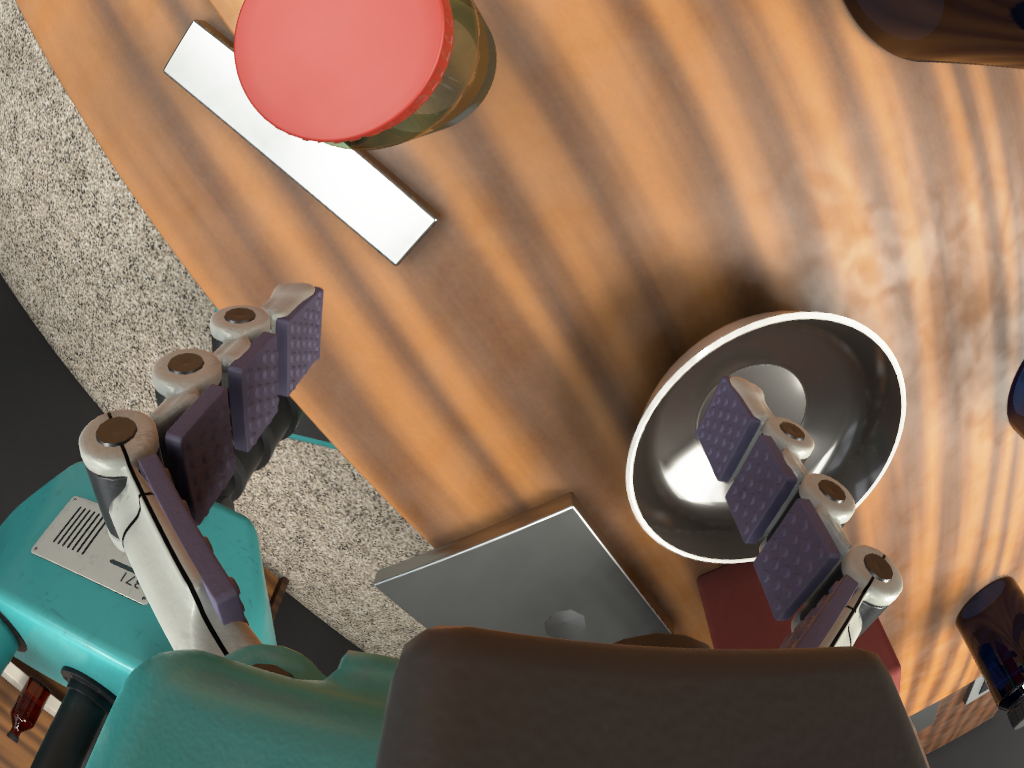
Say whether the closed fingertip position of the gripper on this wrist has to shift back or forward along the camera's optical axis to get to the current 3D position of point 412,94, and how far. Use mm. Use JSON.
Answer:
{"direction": "back", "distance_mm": 28}

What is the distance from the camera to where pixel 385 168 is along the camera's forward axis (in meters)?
0.248

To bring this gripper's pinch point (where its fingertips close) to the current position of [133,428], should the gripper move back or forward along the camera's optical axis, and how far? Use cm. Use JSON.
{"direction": "back", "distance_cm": 7.6}

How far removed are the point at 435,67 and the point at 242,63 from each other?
0.056 m

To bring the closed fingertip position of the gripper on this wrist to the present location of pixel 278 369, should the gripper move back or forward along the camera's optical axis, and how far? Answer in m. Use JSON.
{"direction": "back", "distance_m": 0.025}

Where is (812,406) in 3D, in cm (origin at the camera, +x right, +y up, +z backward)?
(19.4, -1.5, -30.6)

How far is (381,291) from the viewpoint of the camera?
0.942 ft

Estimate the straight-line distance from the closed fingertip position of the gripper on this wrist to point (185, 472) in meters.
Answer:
0.094

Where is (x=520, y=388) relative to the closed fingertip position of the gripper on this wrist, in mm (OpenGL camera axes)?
(2, -8, -166)

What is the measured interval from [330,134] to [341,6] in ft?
0.118

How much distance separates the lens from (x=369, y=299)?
290mm

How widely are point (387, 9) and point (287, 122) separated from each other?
0.041m

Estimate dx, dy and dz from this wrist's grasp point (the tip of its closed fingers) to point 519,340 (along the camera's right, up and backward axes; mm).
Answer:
(1, 19, -150)

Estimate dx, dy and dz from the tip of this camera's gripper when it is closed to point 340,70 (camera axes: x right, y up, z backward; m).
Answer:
(-0.048, 0.077, 0.032)

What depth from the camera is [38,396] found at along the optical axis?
50.69 inches

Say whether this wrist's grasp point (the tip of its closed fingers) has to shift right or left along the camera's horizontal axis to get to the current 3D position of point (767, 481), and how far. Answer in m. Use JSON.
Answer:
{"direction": "right", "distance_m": 0.058}

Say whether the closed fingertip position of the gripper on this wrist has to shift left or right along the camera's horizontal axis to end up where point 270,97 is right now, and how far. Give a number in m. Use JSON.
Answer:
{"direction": "left", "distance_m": 0.069}

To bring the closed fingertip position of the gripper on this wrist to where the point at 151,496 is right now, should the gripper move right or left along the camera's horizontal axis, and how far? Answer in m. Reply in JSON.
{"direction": "left", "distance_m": 0.056}

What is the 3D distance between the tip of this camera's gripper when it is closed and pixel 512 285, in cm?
14.2

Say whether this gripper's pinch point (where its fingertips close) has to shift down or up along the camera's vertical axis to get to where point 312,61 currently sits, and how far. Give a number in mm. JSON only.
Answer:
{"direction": "up", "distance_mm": 80}
